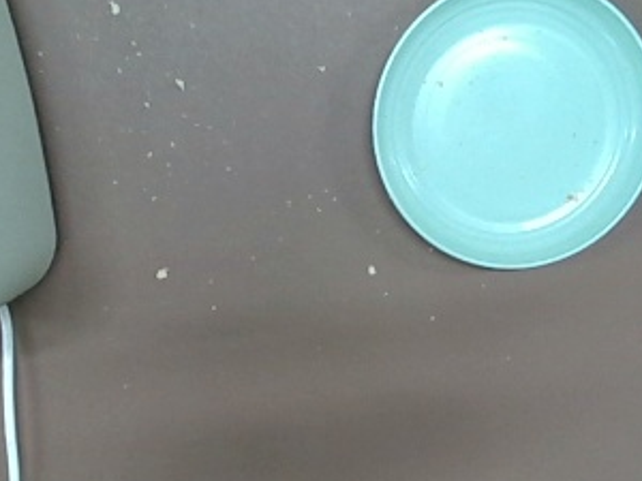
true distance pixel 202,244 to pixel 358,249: 11 cm.
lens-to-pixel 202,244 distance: 60 cm.
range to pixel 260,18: 57 cm.
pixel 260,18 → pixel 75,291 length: 23 cm.
